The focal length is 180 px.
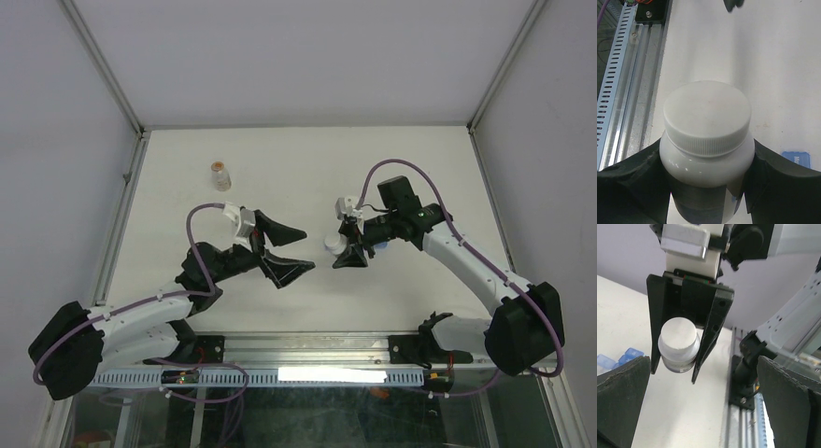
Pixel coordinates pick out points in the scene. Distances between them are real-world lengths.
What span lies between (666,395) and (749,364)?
21.1 centimetres

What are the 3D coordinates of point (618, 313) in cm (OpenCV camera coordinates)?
(-28.6, -7.0, 56.4)

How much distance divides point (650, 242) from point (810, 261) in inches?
22.56

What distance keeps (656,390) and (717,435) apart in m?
0.160

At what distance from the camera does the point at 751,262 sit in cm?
66.2

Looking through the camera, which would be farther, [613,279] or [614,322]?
[613,279]

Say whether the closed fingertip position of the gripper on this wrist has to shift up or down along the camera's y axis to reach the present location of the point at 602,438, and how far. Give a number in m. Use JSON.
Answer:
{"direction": "down", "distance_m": 0.026}

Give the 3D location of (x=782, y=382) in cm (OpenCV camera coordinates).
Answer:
(4.0, 2.6, 10.0)

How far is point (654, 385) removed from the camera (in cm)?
40.6

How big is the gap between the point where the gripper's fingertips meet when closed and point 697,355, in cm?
8.1

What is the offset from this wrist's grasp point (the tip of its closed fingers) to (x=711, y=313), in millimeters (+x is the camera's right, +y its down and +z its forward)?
(8, -46, 63)

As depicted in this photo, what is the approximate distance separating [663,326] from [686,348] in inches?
1.37

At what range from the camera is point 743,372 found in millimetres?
486

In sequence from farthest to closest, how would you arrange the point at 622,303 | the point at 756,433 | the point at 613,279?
the point at 613,279 > the point at 622,303 > the point at 756,433

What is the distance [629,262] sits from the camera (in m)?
0.718

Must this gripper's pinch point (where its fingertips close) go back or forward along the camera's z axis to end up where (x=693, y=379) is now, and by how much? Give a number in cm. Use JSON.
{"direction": "forward", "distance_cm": 9.5}

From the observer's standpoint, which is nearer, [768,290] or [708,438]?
[708,438]

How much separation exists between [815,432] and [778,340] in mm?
375

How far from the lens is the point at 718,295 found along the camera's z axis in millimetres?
202

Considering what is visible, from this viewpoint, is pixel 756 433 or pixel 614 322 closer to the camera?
pixel 756 433

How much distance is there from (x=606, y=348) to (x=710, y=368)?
277 millimetres

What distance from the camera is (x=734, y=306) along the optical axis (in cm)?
75.3

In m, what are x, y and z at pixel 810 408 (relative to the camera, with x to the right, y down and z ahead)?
(0.041, 0.029, 0.073)

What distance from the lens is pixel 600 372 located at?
15.01 inches

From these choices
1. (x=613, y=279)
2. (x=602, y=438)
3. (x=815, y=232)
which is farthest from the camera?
(x=613, y=279)

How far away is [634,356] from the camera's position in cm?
42.1

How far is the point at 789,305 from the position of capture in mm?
411
